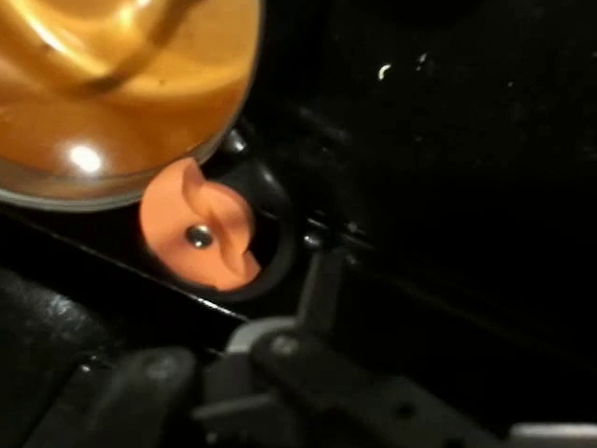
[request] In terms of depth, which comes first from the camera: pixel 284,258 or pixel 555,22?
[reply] pixel 284,258
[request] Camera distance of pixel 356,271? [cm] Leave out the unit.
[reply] 48.6
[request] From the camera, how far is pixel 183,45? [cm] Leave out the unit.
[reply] 43.5
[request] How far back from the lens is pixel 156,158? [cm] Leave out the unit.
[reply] 39.6
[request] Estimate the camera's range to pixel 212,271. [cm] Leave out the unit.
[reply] 32.2
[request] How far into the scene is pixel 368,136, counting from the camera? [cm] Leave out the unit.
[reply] 44.5
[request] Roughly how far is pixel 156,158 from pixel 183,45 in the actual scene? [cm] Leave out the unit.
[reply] 8.4
